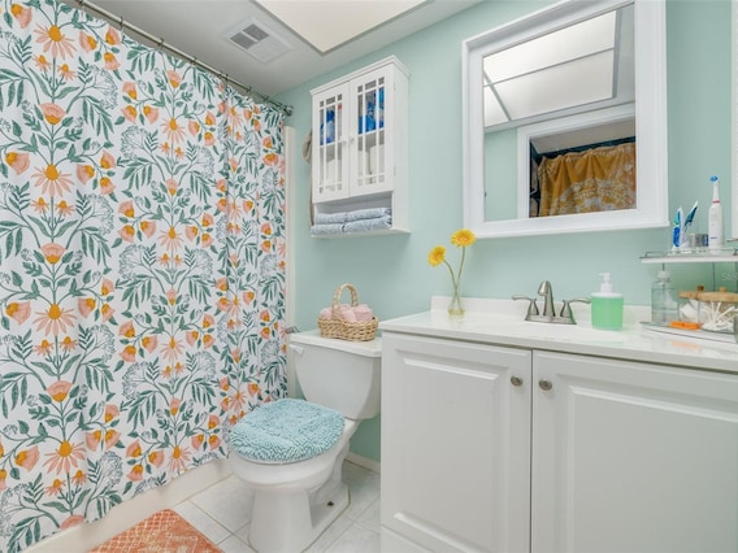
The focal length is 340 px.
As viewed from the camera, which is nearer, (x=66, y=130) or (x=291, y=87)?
(x=66, y=130)

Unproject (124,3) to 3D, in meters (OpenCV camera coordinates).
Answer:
(-1.06, -1.18, 1.40)

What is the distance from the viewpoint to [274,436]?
121 centimetres

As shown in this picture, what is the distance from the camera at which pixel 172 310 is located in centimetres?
147

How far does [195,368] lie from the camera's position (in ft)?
5.10

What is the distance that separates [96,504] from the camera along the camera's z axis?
122 cm

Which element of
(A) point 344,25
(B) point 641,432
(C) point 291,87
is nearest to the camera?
(B) point 641,432

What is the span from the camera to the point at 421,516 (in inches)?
43.3

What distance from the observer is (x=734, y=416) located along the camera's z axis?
722 mm

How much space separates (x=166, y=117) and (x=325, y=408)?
1468 mm

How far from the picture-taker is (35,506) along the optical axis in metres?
1.09

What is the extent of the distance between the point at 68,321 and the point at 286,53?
1613mm

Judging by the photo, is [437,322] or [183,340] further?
[183,340]

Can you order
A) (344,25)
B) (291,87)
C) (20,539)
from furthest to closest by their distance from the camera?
1. (291,87)
2. (344,25)
3. (20,539)

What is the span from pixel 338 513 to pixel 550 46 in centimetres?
208

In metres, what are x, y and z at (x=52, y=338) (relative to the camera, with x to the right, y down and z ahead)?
(-1.12, 0.22, 1.13)

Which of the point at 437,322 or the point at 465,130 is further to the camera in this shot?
the point at 465,130

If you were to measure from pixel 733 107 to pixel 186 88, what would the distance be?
200cm

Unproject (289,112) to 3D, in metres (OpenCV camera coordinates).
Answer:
(-0.51, -1.04, 2.10)

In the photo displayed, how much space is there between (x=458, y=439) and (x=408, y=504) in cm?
32

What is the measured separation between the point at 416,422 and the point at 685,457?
2.08 ft

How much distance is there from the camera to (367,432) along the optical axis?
1791 millimetres

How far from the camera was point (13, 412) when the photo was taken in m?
1.04
